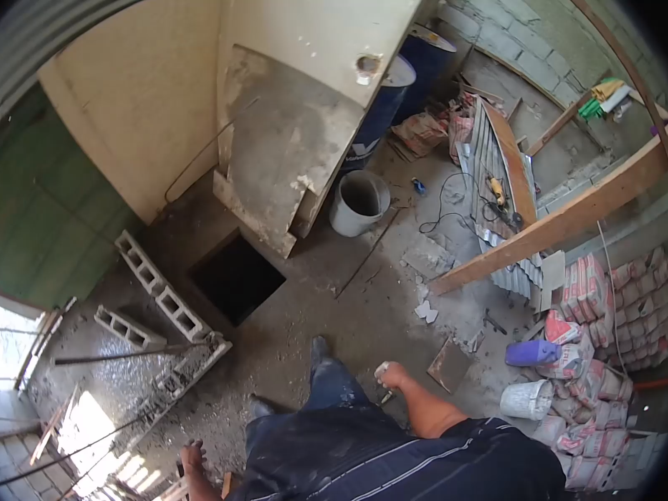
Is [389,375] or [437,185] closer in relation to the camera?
[389,375]

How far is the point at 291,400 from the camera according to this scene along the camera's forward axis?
1.172 metres

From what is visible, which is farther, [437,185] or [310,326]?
[437,185]

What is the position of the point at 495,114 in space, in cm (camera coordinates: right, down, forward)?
(153.4, -127.5, 181.7)

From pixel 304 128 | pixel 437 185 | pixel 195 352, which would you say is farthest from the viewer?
pixel 437 185

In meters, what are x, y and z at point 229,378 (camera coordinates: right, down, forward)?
(-0.534, 0.661, 1.130)

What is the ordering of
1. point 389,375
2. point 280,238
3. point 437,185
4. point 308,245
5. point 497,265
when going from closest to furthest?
point 389,375, point 497,265, point 280,238, point 308,245, point 437,185

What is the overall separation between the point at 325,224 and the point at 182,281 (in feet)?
2.962

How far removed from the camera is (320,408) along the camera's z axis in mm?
527

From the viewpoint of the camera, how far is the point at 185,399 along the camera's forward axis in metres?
0.985

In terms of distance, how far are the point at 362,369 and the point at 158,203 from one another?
149.1cm

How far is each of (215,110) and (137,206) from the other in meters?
0.685

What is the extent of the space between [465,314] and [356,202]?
110.3 centimetres

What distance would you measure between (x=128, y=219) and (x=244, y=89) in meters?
0.965

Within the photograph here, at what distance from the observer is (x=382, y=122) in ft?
3.652

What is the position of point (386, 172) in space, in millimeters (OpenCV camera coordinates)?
(403, -585, 1859)

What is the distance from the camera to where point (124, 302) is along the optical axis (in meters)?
1.095

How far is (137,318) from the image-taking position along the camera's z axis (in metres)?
1.097

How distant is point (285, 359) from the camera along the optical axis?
1.242m

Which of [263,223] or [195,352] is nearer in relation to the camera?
[195,352]

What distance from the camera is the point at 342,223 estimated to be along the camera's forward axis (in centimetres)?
141.2

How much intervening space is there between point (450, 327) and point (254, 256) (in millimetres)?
1336

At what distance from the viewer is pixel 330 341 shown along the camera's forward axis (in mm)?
1324
